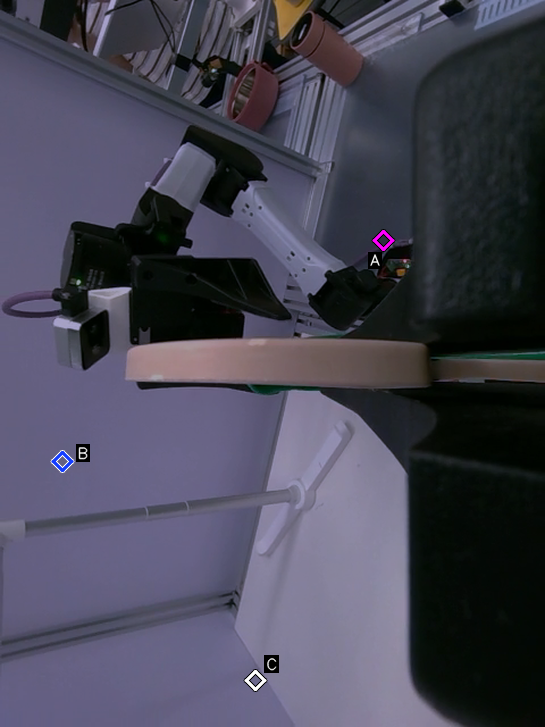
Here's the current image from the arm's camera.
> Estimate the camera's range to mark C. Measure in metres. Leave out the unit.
0.883
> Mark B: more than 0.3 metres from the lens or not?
yes
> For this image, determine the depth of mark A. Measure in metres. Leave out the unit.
0.756
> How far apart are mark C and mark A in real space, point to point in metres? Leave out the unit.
0.891
